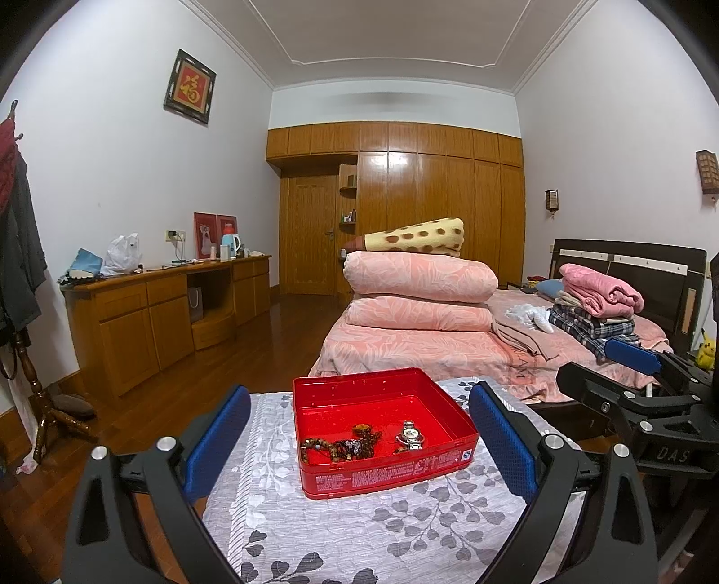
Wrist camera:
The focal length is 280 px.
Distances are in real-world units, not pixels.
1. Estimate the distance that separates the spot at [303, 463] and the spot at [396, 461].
0.11 m
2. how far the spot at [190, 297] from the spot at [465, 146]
3.56 m
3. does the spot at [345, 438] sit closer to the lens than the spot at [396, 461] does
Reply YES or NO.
NO
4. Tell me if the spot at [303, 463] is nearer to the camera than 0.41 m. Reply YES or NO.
YES
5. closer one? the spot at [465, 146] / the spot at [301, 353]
The spot at [301, 353]
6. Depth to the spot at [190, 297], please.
1.69 m
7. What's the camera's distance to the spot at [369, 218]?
3.38 m
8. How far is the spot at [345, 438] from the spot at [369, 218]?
3.25 m
